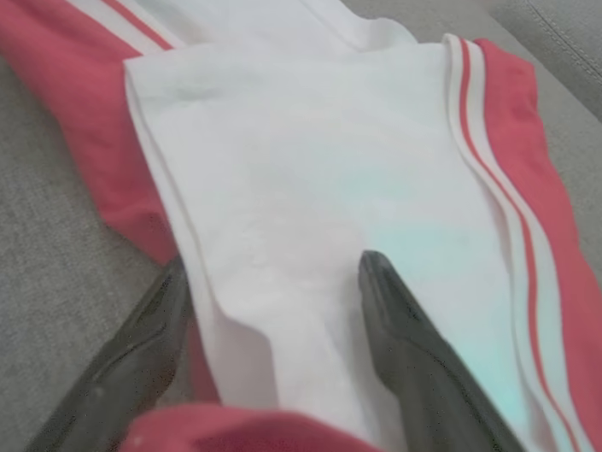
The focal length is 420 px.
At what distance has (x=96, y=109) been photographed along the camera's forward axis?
0.115 meters

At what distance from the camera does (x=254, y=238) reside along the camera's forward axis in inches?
4.17

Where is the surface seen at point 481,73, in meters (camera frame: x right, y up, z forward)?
(0.068, 0.058, 0.166)

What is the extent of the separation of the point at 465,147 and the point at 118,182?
0.113m

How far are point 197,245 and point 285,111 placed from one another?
0.055 meters

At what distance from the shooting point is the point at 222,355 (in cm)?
9.1

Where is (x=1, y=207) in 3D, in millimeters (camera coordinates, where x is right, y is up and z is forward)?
(-86, 5, 115)

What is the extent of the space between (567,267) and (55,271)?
0.151 m

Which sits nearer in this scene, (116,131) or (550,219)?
(116,131)

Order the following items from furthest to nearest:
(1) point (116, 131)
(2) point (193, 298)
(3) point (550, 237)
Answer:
(3) point (550, 237)
(1) point (116, 131)
(2) point (193, 298)

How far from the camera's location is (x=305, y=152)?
12.5 centimetres

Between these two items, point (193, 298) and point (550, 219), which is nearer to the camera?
point (193, 298)

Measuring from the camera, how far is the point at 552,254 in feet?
0.439

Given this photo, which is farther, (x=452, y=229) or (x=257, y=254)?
(x=452, y=229)

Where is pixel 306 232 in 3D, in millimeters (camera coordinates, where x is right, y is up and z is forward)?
(1, -2, 112)

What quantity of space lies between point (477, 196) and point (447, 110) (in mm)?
36

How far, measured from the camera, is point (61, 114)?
115 mm

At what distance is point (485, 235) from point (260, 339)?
0.079 metres

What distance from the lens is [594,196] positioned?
21.0 cm

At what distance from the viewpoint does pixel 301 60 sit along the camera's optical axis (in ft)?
0.481

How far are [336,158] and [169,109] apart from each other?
5.0 centimetres

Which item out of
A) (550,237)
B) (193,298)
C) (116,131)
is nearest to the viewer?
(193,298)

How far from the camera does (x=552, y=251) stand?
13.5cm
